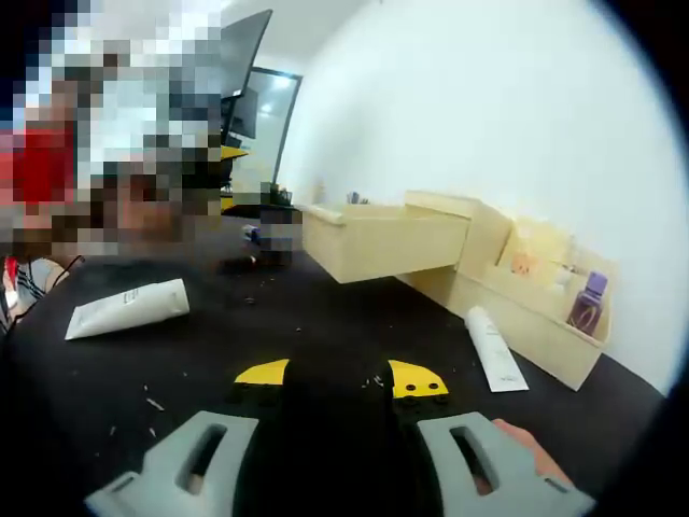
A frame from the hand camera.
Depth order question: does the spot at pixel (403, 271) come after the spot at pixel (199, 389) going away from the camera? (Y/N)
Y

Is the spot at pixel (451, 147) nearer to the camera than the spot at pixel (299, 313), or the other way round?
The spot at pixel (299, 313), I think.

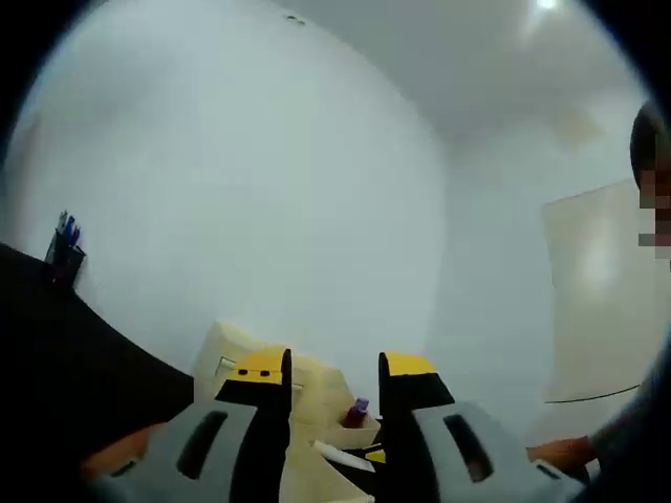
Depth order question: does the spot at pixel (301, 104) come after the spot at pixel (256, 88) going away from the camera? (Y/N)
Y

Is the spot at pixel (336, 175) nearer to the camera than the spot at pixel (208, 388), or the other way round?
The spot at pixel (208, 388), I think.

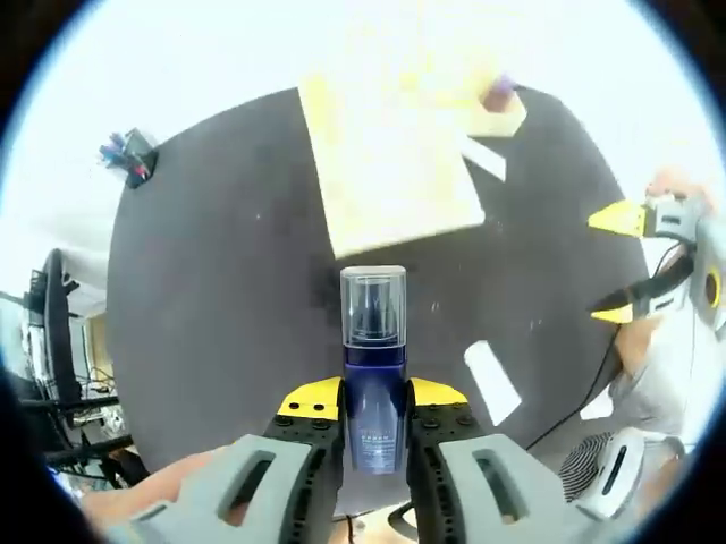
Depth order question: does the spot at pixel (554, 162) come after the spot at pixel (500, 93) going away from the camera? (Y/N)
Y

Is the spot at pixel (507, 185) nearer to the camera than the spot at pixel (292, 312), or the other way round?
The spot at pixel (292, 312), I think.

